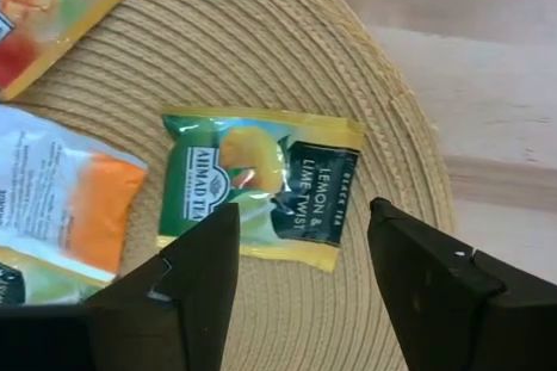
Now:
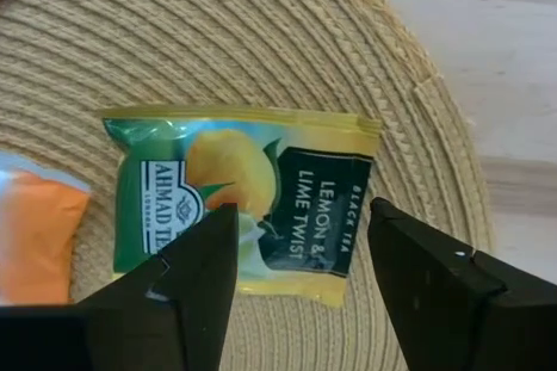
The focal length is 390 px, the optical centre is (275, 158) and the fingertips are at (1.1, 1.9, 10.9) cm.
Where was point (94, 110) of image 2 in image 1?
[154, 109]
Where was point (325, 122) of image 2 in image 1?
[323, 123]
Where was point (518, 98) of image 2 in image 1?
[470, 111]
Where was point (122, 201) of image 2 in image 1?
[170, 177]
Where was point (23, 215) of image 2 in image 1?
[96, 185]
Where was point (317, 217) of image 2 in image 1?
[316, 196]
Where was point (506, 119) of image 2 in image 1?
[462, 127]
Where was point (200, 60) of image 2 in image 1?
[234, 75]
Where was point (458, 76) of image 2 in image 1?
[424, 93]
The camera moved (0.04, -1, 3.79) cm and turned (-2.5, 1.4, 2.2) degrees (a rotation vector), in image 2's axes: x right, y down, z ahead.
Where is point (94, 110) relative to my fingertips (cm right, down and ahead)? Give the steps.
Match in image 1: (154, 109)
Lens distortion: small
With the camera's turn undone = (154, 109) rotated by (2.5, -1.4, -2.2) degrees = (141, 96)
Parallax in x = 141 - 94 = 47 px
Pixels from centre = 141 - 275 = -134 px
Depth = (focal length · move right - pixels from centre · move ahead) / parallax = (390 · 0.04 - (-134) · 3.79) / 47 = (15.6 - (-507.86)) / 47 = 523.46 / 47 = 11.1 cm
Right of the camera = (x - centre x) · depth / focal length = (94 - 275) · 11.1 / 390 = -5.2 cm
Down from the camera = (y - centre y) · depth / focal length = (110 - 158) · 11.1 / 390 = -1.4 cm
From the fingertips = (right, down, depth) - fingertips = (-5.2, -1.4, 11.1) - (1.1, 1.9, 10.9) = (-6.3, -3.3, 0.2) cm
Between the fingers? no
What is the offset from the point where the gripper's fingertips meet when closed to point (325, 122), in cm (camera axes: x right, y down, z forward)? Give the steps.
Match in image 1: (323, 123)
Lens distortion: small
With the camera's turn undone = (323, 123) rotated by (2.5, -1.4, -2.2) degrees = (312, 104)
Parallax in y = 104 - 122 = -18 px
Pixels from centre = 104 - 158 = -54 px
Depth = (focal length · move down - pixels from centre · move ahead) / parallax = (390 · (-1) - (-54) · 3.79) / (-18) = (-390 - (-204.66)) / (-18) = -185.34 / (-18) = 10.3 cm
Right of the camera = (x - centre x) · depth / focal length = (325 - 275) · 10.3 / 390 = 1.3 cm
Down from the camera = (y - centre y) · depth / focal length = (122 - 158) · 10.3 / 390 = -1.0 cm
From the fingertips = (right, down, depth) - fingertips = (1.3, -1.0, 10.3) - (1.1, 1.9, 10.9) = (0.2, -2.9, -0.6) cm
Between the fingers? no
